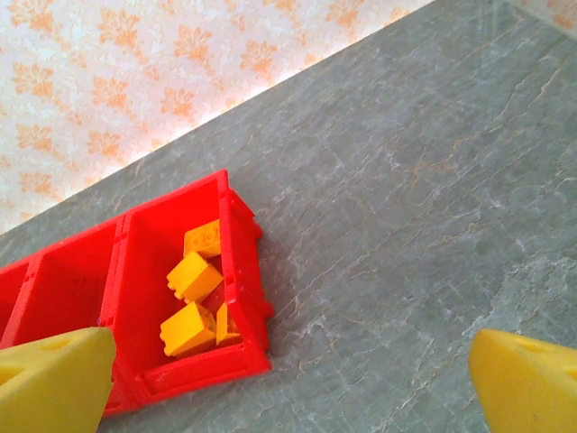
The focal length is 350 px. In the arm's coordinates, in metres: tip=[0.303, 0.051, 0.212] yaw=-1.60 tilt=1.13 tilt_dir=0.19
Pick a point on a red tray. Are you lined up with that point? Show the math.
Red tray: at (45, 295)
Where the gripper would land, going straight down: (412, 421)
Offset right in the image ≈ -0.344 m
Offset up in the image ≈ 0.121 m
Image right, in the arm's axes = (cos(yaw), sin(yaw)) = (cos(-1.60), sin(-1.60)) = (-0.029, -1.000)
Image up, in the arm's axes = (-sin(yaw), cos(yaw)) = (1.000, -0.029)
Move = offset right × image right + offset up × image up = -0.344 × (-0.029, -1.000) + 0.121 × (1.000, -0.029) = (0.131, 0.340) m
Goal = tip + move = (0.303, 0.051) + (0.131, 0.340) = (0.434, 0.391) m
Distance to move = √(0.131² + 0.340²) = 0.364 m
Lined up (within 0.02 m)? 0.364 ≥ 0.02, so no
